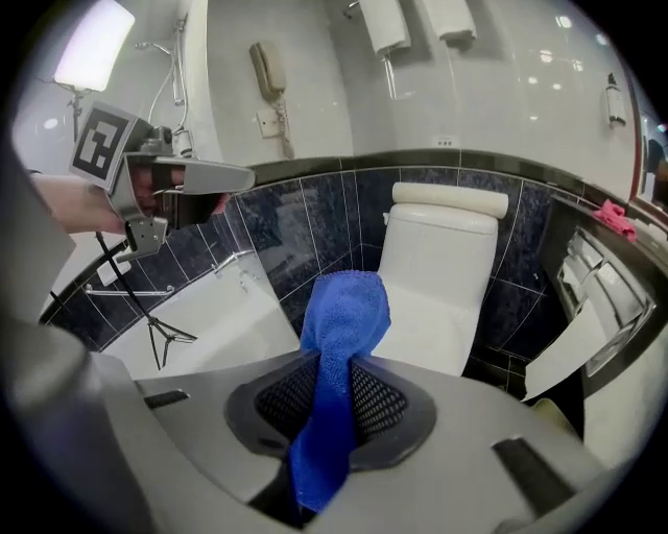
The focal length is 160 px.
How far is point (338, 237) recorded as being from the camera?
743mm

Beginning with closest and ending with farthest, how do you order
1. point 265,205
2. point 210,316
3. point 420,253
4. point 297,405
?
point 297,405 → point 265,205 → point 420,253 → point 210,316

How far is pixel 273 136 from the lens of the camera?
14.60 inches

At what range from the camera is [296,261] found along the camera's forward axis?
596 millimetres

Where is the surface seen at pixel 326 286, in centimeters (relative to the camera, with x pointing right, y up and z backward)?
(-0.7, -1.2, -11.8)

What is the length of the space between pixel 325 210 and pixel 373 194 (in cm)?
26.3

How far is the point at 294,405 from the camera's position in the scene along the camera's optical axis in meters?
0.073

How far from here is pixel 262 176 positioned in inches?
15.77

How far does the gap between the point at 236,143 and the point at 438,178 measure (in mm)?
676

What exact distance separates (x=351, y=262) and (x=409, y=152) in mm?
603

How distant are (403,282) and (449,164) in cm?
47.5

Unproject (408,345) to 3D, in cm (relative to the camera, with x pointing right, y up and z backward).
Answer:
(19.5, -20.0, -37.4)

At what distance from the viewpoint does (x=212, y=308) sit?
2.209ft

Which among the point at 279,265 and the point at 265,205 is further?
the point at 279,265

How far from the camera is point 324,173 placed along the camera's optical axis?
0.565 meters

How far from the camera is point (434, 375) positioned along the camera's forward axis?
2.52 inches

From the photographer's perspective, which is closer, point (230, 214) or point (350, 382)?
point (350, 382)
